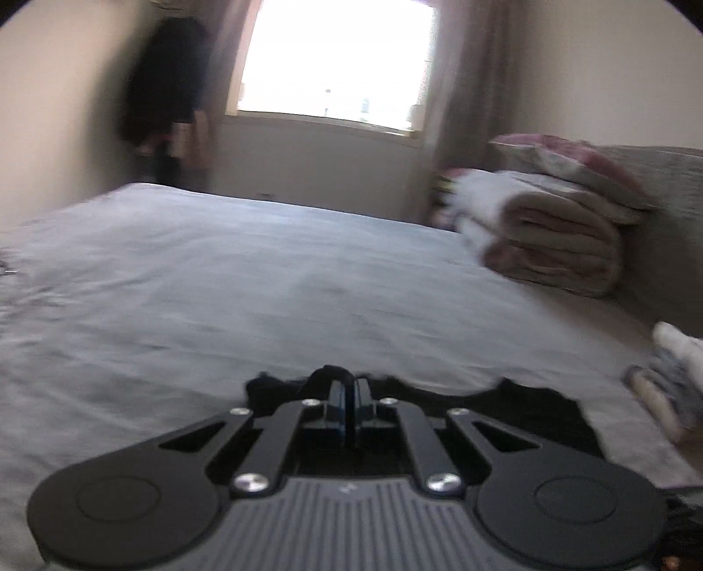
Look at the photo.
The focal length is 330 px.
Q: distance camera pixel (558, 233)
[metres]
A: about 0.794 m
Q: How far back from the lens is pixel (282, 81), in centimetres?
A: about 191.5 cm
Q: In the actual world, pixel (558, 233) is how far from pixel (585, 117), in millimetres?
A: about 1041 mm
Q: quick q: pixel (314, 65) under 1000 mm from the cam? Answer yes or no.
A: no
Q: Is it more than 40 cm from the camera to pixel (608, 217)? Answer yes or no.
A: yes
